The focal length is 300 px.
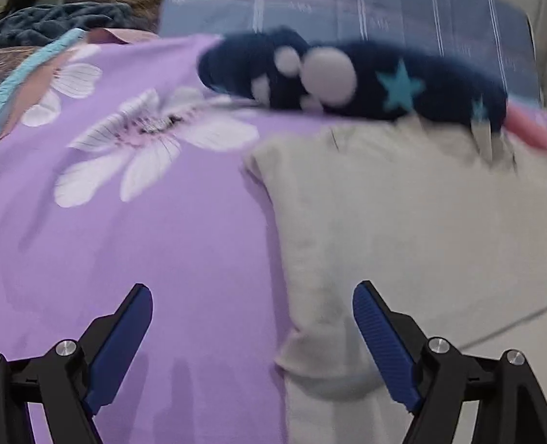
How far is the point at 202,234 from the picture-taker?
175 millimetres

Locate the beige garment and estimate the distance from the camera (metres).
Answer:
(428, 222), 0.192 metres

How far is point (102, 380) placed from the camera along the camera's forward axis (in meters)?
0.064

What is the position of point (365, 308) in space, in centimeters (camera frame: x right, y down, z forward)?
(3.6, 3.3, 10.7)

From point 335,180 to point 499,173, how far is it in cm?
20.4

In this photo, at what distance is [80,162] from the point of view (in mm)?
242

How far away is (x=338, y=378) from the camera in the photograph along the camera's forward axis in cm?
11.4

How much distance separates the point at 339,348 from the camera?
12.2cm

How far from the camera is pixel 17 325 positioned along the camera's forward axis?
0.118 m

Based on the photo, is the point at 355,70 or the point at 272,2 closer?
the point at 355,70

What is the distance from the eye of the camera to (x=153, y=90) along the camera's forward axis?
354 mm

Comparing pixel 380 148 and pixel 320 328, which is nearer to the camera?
pixel 320 328

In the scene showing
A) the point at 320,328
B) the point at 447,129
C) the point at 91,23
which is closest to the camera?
the point at 320,328

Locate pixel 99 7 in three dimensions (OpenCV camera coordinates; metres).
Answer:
(-0.523, -0.655, 0.617)

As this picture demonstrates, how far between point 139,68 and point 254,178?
0.349 metres

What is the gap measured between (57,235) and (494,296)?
30.1 cm

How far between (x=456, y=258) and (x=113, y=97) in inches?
17.06

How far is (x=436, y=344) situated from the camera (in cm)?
7.3
